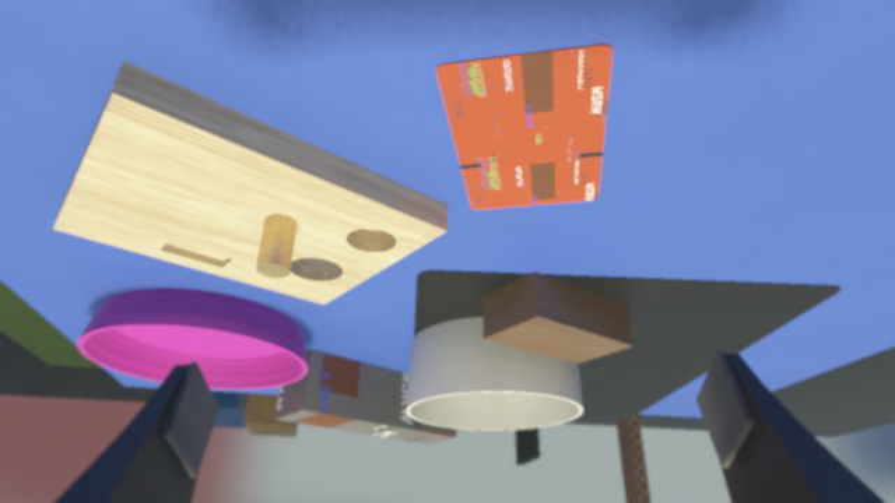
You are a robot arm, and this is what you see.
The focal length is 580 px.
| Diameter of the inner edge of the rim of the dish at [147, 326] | 132 mm |
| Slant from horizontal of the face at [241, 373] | 74 deg |
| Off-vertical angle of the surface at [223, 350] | 90 deg |
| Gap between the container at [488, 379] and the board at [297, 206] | 87 mm |
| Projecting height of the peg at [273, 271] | 22 mm |
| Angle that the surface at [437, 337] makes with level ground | 86 deg |
